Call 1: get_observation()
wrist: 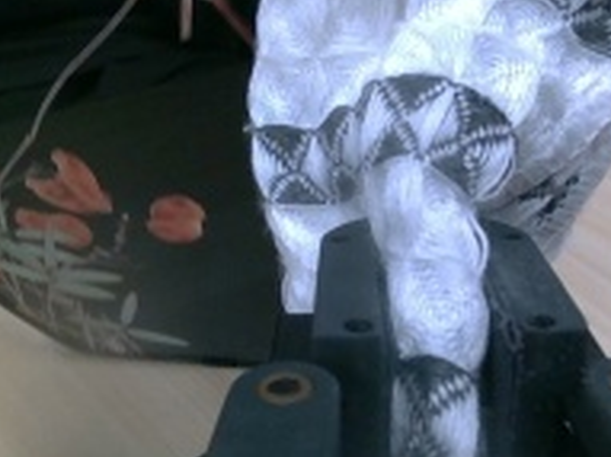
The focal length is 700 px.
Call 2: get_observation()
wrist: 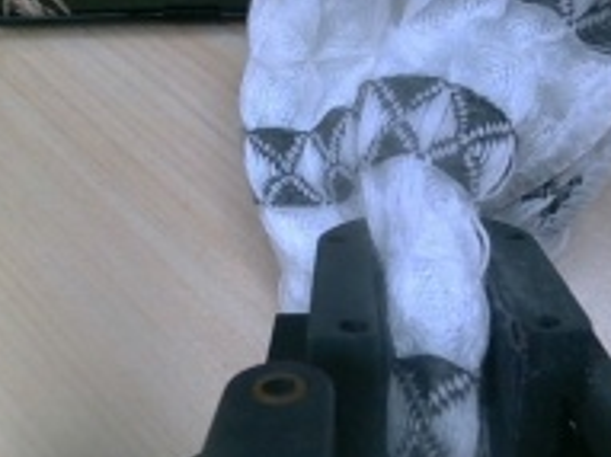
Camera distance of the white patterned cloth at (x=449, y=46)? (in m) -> 0.097
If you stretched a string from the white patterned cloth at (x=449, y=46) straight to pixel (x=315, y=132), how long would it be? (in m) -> 0.027
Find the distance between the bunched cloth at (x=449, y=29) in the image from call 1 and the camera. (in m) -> 0.101
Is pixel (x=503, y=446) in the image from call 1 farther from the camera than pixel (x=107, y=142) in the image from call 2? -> no
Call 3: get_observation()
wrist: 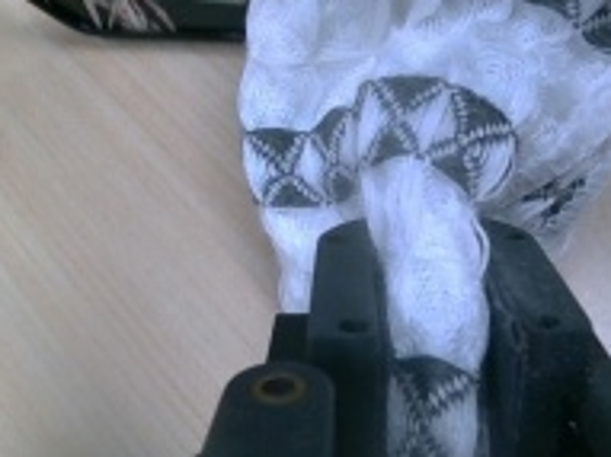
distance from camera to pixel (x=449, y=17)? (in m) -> 0.098
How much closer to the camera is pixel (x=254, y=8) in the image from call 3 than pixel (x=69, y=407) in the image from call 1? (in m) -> 0.137
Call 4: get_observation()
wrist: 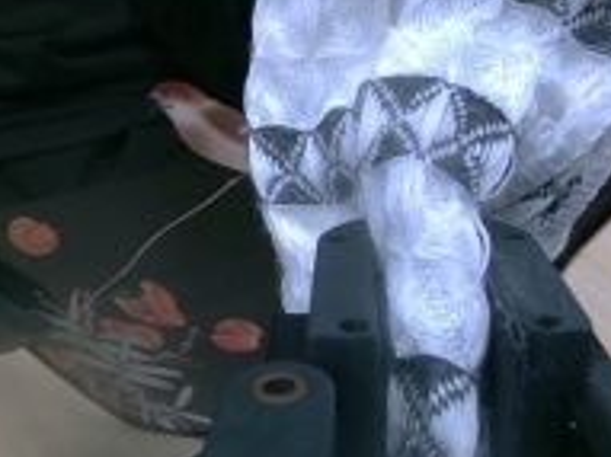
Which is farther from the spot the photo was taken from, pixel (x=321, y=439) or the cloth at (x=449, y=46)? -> cloth at (x=449, y=46)
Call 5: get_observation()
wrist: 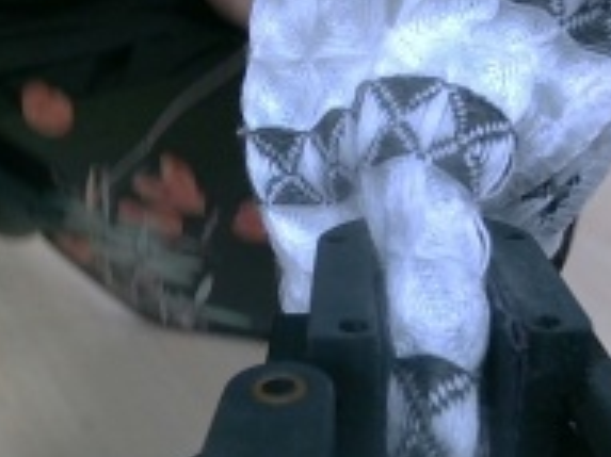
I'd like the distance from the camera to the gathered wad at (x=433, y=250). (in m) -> 0.088
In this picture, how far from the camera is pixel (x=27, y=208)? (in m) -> 0.231
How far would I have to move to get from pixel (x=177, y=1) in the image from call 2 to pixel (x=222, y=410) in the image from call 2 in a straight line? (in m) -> 0.104
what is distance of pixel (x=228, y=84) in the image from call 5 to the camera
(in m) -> 0.180
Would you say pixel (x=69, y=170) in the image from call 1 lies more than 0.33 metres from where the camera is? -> no
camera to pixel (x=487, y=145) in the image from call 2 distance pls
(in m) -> 0.093
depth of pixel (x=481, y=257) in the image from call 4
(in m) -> 0.089
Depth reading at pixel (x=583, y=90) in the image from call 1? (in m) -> 0.099
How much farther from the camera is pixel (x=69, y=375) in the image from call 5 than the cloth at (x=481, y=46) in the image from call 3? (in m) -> 0.187
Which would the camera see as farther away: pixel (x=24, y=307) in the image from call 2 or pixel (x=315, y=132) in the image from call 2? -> pixel (x=24, y=307) in the image from call 2
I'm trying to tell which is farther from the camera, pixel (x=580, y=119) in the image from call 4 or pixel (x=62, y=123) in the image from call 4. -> pixel (x=62, y=123) in the image from call 4
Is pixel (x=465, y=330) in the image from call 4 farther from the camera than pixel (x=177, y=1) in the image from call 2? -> no
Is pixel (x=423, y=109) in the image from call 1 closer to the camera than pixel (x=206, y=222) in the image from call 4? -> yes
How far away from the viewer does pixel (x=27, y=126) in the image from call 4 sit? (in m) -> 0.182
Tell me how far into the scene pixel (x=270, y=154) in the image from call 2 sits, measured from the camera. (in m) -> 0.114
